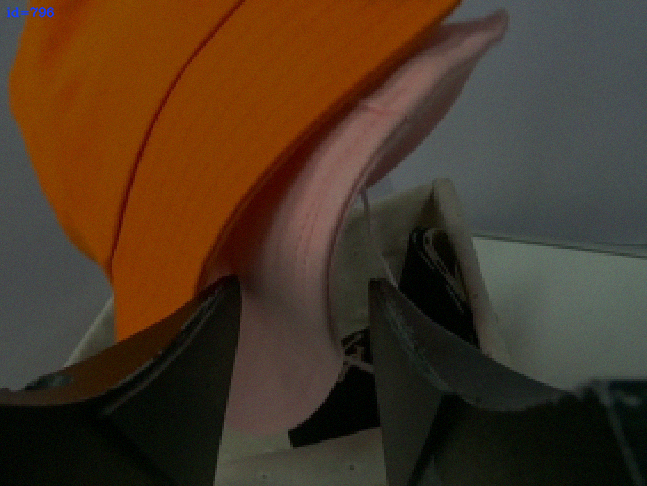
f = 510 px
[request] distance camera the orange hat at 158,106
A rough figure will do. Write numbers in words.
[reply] One hundred fifty-one millimetres
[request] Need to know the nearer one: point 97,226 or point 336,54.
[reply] Point 336,54
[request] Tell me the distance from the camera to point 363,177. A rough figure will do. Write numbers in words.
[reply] One hundred thirty-five millimetres
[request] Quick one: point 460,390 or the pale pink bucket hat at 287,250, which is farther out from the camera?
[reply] The pale pink bucket hat at 287,250
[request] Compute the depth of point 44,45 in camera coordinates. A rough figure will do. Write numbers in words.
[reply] One hundred seventy-seven millimetres
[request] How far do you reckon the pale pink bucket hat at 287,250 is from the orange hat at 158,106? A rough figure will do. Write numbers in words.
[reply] Fifty-eight millimetres
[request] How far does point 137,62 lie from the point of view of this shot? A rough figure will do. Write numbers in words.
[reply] One hundred fifty-six millimetres
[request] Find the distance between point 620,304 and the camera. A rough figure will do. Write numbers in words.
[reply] Four hundred eighty-one millimetres
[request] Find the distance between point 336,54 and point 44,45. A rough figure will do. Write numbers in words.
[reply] One hundred fourteen millimetres
